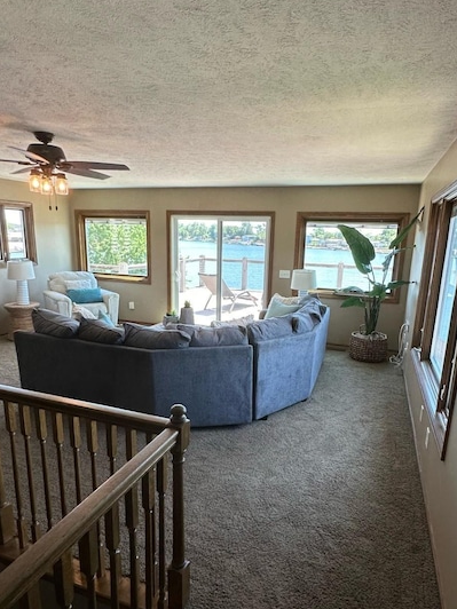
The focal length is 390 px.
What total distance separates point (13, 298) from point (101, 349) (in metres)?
3.93

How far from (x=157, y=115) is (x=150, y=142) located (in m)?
0.83

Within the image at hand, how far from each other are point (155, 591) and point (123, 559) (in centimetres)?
46

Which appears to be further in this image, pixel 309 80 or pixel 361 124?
pixel 361 124

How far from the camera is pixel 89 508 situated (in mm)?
1094

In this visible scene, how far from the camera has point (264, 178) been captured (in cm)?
543

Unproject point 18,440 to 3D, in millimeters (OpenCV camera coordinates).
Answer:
(-1702, 1122, 3186)

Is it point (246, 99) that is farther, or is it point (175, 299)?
point (175, 299)

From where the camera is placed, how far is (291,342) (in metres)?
3.70

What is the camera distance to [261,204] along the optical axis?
6308 mm

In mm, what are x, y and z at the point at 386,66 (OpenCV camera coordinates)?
(741, -1096, 1887)

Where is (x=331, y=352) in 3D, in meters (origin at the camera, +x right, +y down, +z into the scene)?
(1.56, 0.74, 5.82)

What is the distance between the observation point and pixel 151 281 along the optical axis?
7216mm

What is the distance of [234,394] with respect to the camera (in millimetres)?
3392

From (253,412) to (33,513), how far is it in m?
1.97

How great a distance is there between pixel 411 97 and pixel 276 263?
412 centimetres

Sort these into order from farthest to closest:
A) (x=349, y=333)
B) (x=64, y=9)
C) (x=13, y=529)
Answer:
(x=349, y=333)
(x=13, y=529)
(x=64, y=9)

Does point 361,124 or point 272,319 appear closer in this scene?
point 361,124

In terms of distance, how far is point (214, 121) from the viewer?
290 centimetres

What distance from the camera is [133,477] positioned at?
1.29m

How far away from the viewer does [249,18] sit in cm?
152

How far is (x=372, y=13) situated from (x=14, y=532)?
2.99m

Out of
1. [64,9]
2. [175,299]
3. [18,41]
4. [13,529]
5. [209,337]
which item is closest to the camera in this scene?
[64,9]
